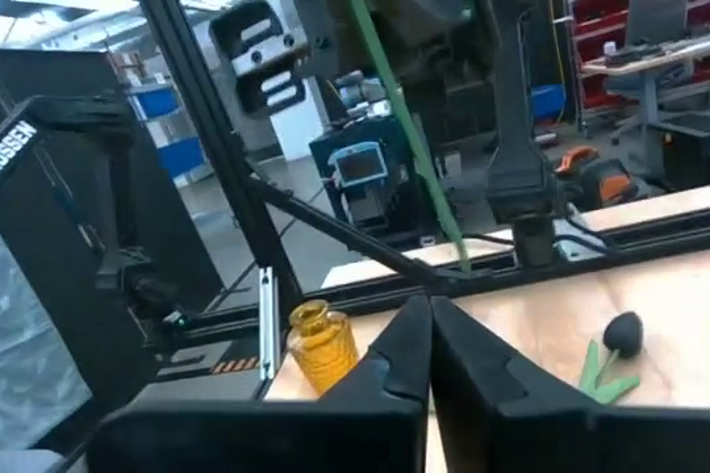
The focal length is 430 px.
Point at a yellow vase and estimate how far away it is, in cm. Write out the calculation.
Position in the image: (320, 339)
Opposite edges: (296, 359), (348, 324)
Apparent size = √((348 − 296)² + (359 − 324)²) = 63 px
Actual size ≈ 6.7 cm
Distance = focal length × actual size / apparent size = 430 × 6.7 / 63 = 45.7 cm
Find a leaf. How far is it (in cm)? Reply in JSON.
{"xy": [609, 392], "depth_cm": 36.9}
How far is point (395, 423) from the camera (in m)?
0.034
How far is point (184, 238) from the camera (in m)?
2.896
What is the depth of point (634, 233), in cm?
57.4
